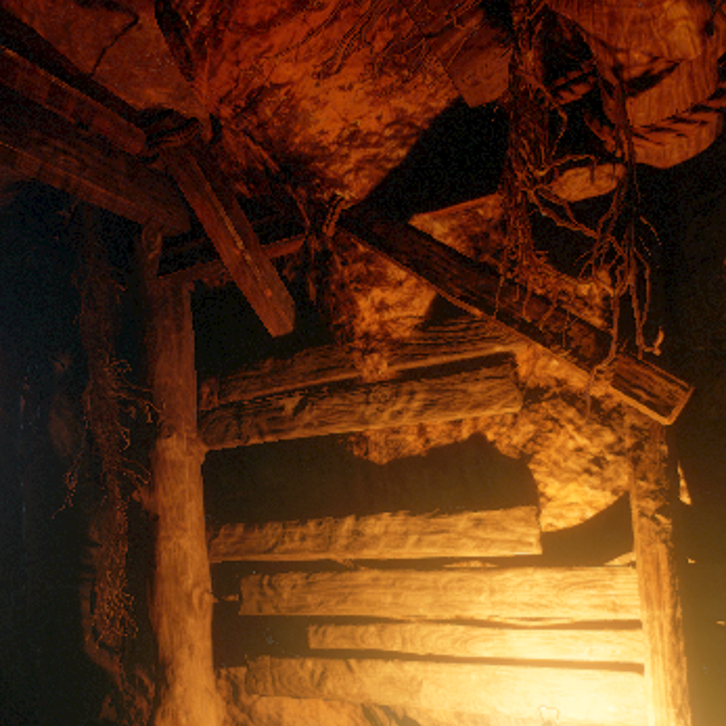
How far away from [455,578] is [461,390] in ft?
3.17

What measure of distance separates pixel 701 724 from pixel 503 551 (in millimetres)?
1087

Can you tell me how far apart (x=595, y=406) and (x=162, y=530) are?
246 centimetres

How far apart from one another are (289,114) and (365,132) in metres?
0.35

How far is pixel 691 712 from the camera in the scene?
8.48 feet

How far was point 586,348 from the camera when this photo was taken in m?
2.81

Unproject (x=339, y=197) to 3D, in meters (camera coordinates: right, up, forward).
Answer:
(-0.12, 0.76, 3.38)

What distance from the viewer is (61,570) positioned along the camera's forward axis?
491cm

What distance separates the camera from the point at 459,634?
10.8 feet

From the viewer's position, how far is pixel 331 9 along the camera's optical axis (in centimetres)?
278

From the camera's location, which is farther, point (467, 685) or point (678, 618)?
point (467, 685)

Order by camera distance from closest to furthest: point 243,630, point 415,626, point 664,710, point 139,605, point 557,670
point 664,710 < point 557,670 < point 415,626 < point 139,605 < point 243,630

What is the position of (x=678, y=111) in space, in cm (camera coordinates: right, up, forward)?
(106, 82, 248)

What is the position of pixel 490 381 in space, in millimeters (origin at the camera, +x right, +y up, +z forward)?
(629, -118, 3394)

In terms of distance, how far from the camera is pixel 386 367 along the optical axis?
3.66 m

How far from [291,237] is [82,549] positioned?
9.80ft

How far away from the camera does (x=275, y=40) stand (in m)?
2.81

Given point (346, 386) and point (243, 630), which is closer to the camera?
point (346, 386)

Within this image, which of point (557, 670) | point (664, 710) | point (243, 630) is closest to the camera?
point (664, 710)

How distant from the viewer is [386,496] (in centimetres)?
371

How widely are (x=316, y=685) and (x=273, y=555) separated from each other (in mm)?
782

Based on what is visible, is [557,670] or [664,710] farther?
[557,670]

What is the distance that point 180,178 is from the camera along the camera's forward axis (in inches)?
136
